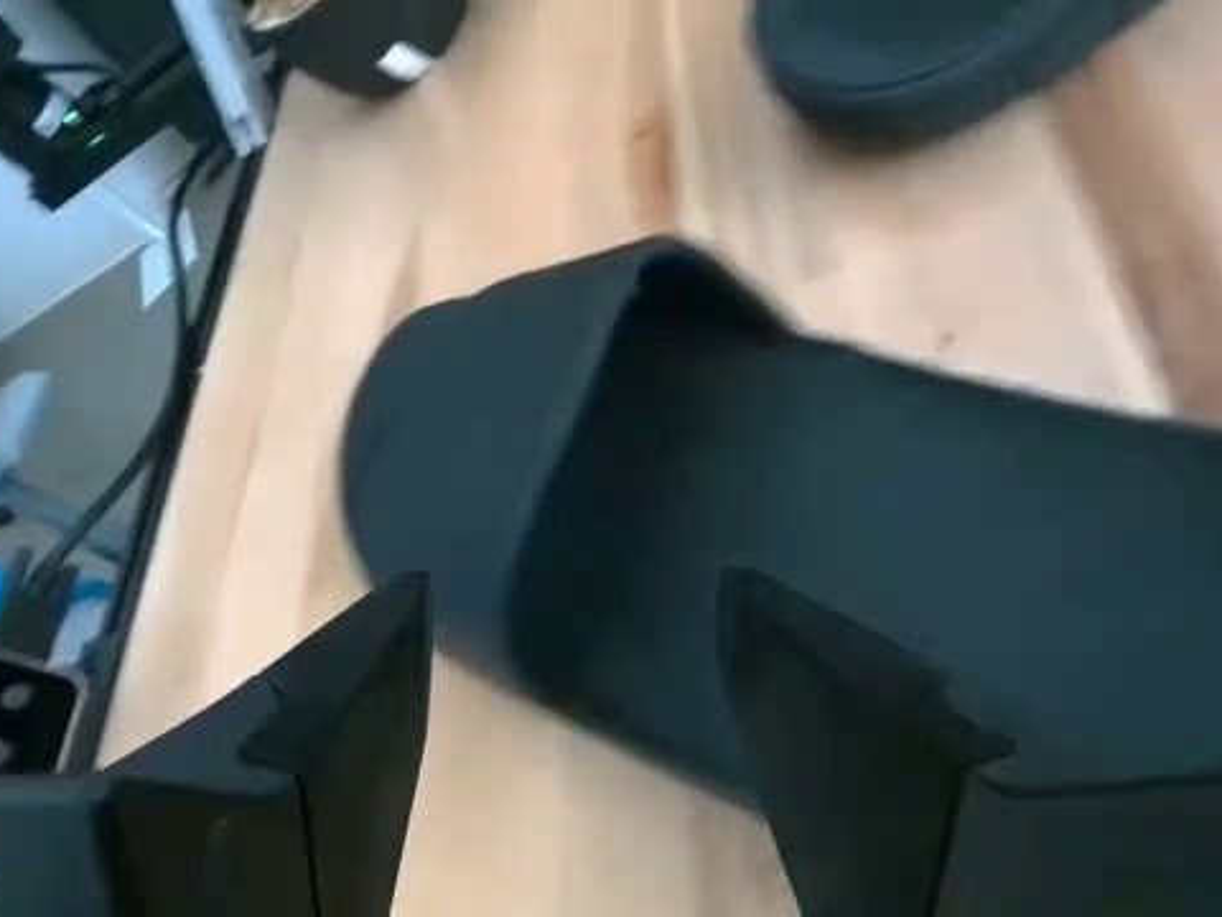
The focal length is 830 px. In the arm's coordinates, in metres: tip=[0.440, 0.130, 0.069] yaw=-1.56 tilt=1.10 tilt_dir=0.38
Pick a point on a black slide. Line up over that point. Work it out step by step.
Black slide: pixel (889, 72)
Where the gripper would land: (783, 742)
Gap right in the image ≈ 0.063 m
Gap up in the image ≈ 0.133 m
Image right, in the arm's axes = (cos(yaw), sin(yaw)) = (cos(-1.56), sin(-1.56)) = (0.011, -1.000)
Image up, in the arm's axes = (-sin(yaw), cos(yaw)) = (1.000, 0.011)
Move = gap right · image right + gap up · image up = 0.063 · (0.011, -1.000) + 0.133 · (1.000, 0.011) = (0.134, -0.062) m
Target = tip + move = (0.440, 0.130) + (0.134, -0.062) = (0.574, 0.068) m
Length of the move = √(0.134² + (-0.062)²) = 0.148 m
Lined up to begin with (within 0.02 m)? 0.148 ≥ 0.02, so no
